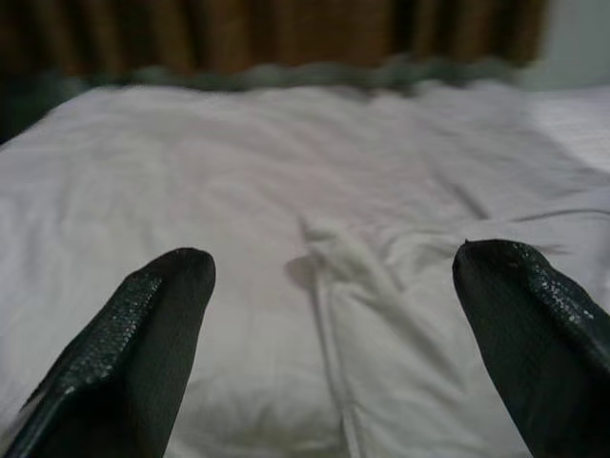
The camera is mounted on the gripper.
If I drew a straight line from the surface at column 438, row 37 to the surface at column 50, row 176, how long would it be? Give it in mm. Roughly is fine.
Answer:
About 988 mm.
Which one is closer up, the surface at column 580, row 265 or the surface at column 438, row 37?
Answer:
The surface at column 580, row 265.
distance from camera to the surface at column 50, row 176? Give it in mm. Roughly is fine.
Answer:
About 770 mm.
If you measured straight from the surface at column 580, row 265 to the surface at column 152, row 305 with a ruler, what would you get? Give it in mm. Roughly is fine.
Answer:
About 510 mm.
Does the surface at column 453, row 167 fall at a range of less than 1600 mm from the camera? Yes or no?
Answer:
Yes.
